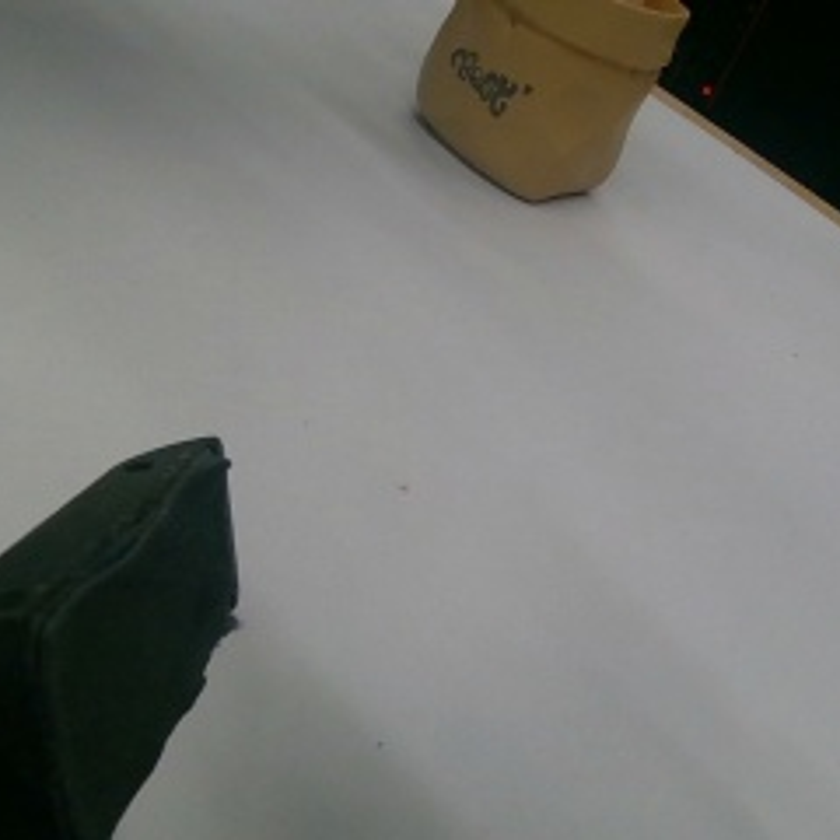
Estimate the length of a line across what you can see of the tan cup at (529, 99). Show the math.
Actual span ≈ 8.6 cm
Endpoints: (418, 99), (642, 99)
Span in the image = 642 - 418 = 224 px
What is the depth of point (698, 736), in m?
0.152
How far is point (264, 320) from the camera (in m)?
0.191
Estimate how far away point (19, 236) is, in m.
0.180
